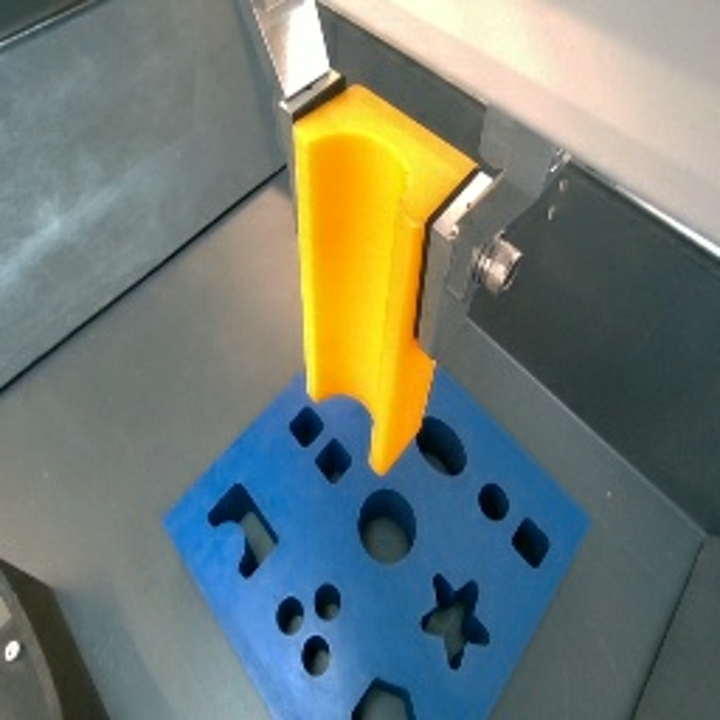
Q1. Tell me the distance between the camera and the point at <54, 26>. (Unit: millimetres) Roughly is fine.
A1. 444 mm

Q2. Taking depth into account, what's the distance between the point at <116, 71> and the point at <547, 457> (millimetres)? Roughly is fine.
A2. 539 mm

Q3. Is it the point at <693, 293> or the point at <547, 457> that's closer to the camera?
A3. the point at <693, 293>

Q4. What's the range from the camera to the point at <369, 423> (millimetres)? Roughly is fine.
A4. 366 mm

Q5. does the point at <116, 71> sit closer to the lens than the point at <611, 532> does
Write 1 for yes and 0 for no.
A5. 0

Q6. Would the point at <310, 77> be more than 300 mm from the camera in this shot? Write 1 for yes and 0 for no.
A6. 0

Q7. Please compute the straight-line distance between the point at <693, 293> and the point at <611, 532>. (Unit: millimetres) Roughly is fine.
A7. 162 mm

